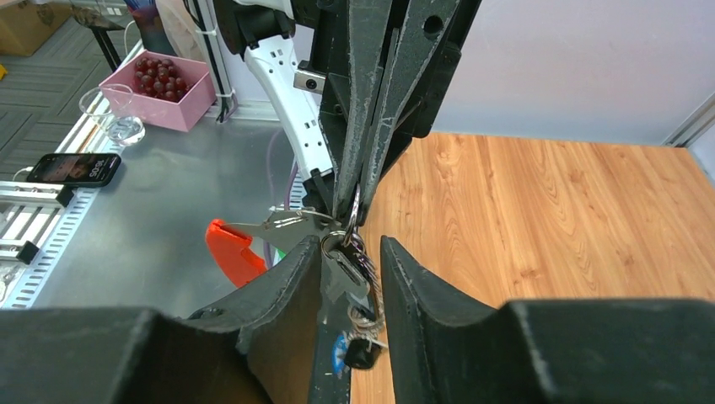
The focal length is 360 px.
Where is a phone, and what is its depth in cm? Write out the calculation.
Pixel: (85, 170)
Edge pixels: (32, 170), (115, 170)
Size in the image = 115 − 32 = 83 px
Actual size ≈ 14.6 cm
Depth = focal length × actual size ÷ size in the image = 360 × 14.6 ÷ 83 = 63.3 cm
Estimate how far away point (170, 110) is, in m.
0.696
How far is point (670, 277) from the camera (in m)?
0.591
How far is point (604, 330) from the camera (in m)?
0.033
